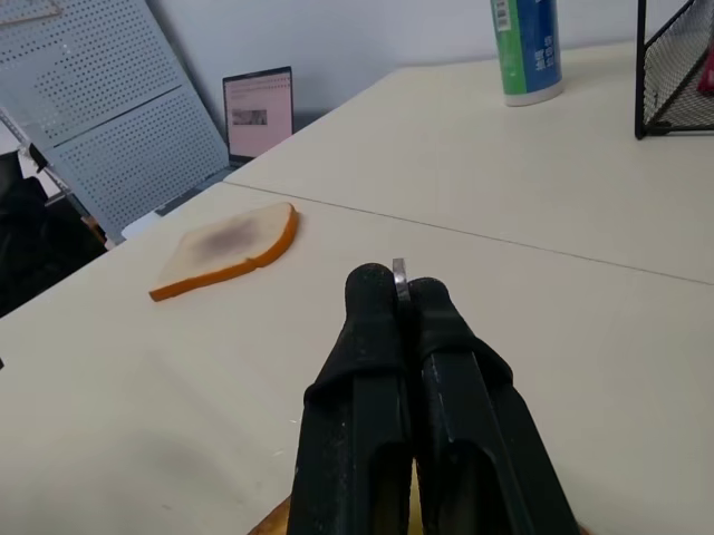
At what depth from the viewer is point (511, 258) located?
0.277 m

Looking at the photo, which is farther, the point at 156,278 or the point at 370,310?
the point at 156,278

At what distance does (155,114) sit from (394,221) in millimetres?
1232

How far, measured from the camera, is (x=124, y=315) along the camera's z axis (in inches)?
15.85

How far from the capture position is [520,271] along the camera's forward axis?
0.264m

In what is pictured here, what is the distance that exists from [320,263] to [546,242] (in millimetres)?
168

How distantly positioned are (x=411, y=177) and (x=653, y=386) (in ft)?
0.929

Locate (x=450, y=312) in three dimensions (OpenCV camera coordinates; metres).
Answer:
(0.018, 0.009, 0.083)

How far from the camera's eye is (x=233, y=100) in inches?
43.82

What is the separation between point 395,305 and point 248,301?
10.90 inches

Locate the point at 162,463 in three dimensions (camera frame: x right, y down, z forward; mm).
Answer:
(-106, 109, 241)

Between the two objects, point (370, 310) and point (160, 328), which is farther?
point (160, 328)

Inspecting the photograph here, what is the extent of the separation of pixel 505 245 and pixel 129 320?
326 millimetres

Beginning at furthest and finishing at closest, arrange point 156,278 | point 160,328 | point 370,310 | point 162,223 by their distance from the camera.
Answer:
1. point 162,223
2. point 156,278
3. point 160,328
4. point 370,310

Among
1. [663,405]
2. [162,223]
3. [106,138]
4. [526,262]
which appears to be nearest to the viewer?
[663,405]

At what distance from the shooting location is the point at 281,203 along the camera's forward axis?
451mm

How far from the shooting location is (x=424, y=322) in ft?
0.259

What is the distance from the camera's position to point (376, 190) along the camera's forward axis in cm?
42.5

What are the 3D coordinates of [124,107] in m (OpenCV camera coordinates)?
(-0.676, -0.470, 1.276)

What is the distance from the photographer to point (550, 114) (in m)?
0.421

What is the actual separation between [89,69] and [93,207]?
0.387m

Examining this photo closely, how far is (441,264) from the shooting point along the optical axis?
0.974ft
